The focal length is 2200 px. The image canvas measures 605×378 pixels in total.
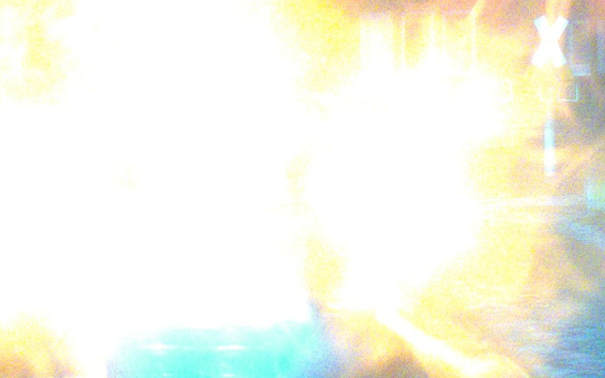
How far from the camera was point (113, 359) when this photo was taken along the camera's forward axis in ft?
26.1

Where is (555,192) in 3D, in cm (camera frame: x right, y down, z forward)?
(287, 4, 2511)

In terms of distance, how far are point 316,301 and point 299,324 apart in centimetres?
11

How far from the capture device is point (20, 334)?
8.05 metres

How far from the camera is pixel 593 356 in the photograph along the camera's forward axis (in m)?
11.3

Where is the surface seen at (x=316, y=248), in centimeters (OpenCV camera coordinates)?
(5, 22, 808)

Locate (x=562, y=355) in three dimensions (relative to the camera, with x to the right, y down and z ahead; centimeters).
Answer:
(132, 84, 1127)

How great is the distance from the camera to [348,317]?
26.4ft

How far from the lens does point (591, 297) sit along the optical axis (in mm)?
14147

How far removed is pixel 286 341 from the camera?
315 inches

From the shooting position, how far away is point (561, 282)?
14967 millimetres

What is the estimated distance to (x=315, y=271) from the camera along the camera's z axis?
26.4 ft

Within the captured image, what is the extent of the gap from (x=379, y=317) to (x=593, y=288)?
22.1 ft

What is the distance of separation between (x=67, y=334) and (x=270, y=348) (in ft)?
2.45

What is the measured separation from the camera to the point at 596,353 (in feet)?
37.3
